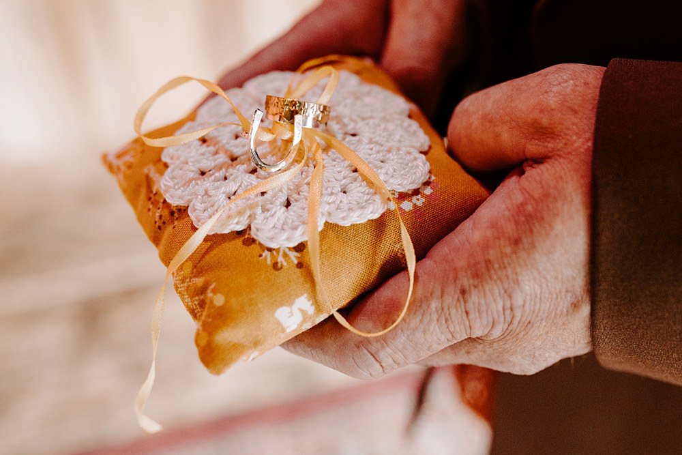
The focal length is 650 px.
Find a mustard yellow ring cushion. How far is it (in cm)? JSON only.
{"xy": [292, 282], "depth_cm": 19.3}
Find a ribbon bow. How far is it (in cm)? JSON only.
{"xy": [262, 186], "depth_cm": 19.8}
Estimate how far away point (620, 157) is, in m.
0.176
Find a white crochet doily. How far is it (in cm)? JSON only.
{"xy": [288, 202], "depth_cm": 20.4}
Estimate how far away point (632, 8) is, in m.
0.224
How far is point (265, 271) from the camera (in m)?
0.193
